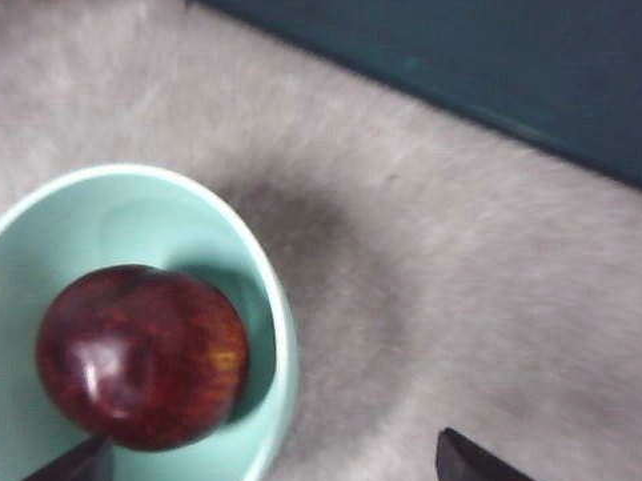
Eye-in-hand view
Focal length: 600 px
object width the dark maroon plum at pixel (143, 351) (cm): 6.3
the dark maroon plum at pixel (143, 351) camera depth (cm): 16.7
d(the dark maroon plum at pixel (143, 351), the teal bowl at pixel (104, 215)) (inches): 2.4
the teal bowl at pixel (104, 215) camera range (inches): 8.1
